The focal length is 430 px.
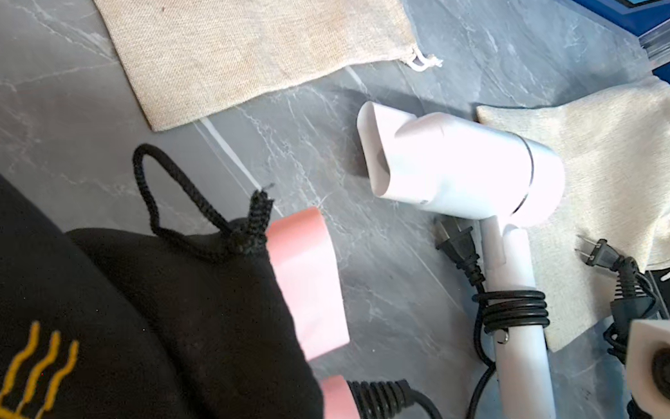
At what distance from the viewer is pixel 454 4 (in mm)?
448

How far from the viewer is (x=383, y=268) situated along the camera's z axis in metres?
0.31

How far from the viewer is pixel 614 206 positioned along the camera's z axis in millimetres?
461

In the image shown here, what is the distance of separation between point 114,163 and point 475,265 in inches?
10.15

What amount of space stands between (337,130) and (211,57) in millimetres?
100

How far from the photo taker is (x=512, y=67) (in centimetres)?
47.7

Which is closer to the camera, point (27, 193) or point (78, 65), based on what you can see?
point (27, 193)

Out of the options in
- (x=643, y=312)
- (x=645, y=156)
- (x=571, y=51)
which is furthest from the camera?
(x=571, y=51)

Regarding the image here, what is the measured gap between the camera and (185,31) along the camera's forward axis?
26.7 centimetres

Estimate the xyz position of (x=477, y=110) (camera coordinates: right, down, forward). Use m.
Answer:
(0.130, -0.086, 0.415)

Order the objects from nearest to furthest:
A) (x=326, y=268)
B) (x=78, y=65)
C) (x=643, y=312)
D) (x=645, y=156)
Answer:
(x=326, y=268), (x=78, y=65), (x=643, y=312), (x=645, y=156)

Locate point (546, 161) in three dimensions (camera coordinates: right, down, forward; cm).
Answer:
(15.5, -3.3, 33.2)

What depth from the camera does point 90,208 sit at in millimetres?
216

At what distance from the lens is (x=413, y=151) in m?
0.29

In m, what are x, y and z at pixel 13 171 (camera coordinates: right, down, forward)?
(-0.157, -0.017, 0.202)

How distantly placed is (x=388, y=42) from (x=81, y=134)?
0.778 feet

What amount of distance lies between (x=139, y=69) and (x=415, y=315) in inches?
9.27

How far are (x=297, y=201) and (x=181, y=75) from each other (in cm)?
10.1

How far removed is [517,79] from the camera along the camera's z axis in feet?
1.56

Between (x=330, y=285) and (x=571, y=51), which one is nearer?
(x=330, y=285)

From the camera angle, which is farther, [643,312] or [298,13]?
[643,312]

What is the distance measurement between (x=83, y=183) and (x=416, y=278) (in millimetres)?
227

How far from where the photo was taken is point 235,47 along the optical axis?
11.14 inches
